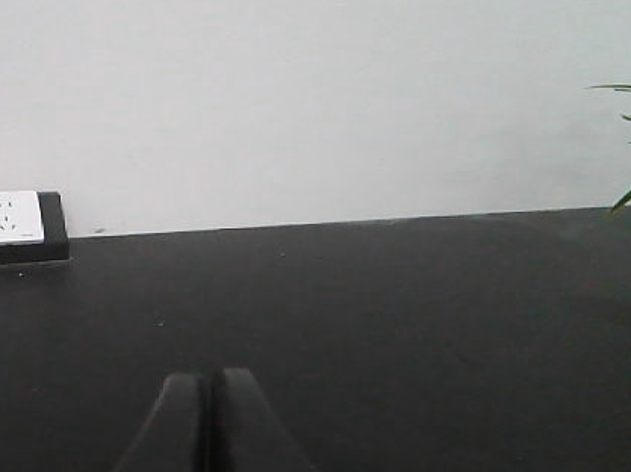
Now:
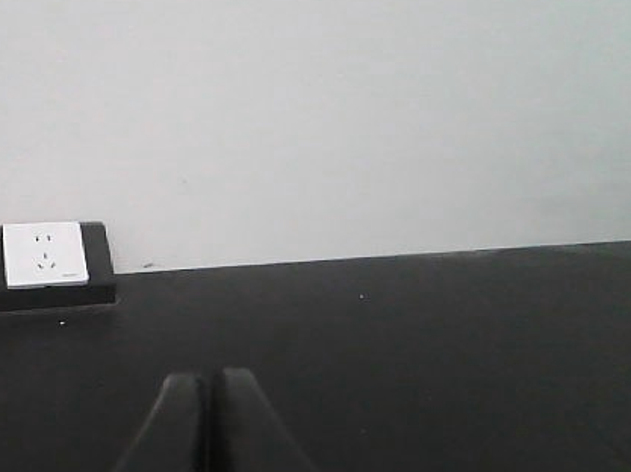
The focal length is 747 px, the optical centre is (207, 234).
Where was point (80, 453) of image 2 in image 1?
[30, 365]
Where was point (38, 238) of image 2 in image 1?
[0, 204]
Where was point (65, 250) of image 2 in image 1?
[24, 214]
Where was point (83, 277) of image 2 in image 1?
[40, 237]
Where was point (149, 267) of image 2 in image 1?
[100, 232]
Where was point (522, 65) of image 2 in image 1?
[429, 55]
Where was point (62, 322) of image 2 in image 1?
[21, 274]
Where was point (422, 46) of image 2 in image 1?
[339, 38]
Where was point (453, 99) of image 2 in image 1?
[368, 84]
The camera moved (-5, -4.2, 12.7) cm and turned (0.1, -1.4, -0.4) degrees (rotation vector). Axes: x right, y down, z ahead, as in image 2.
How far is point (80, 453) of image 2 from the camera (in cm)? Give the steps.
Same point in image 1: (30, 365)
Lens distortion: small
Corrected for the turn = (30, 365) rotated by (-0.1, 1.4, 0.4) degrees = (48, 364)
Shift in y = 364 − 453 = -89 px
Pixels from centre = 364 − 234 = 130 px
Depth = (focal length × move down − pixels from centre × move ahead) / shift = (747 × (-4.2) − 130 × 12.7) / (-89) = (-3137.4 − 1651) / (-89) = -4788.4 / (-89) = 53.8 cm
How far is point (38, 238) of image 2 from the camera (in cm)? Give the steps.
Same point in image 1: (0, 204)
Lens distortion: small
Corrected for the turn = (0, 204) rotated by (-0.1, 1.4, 0.4) degrees = (20, 204)
Shift in y = 204 − 238 = -34 px
Pixels from centre = 204 − 234 = -30 px
Depth = (focal length × move down − pixels from centre × move ahead) / shift = (747 × (-4.2) − (-30) × 12.7) / (-34) = (-3137.4 − (-381)) / (-34) = -2756.4 / (-34) = 81.1 cm
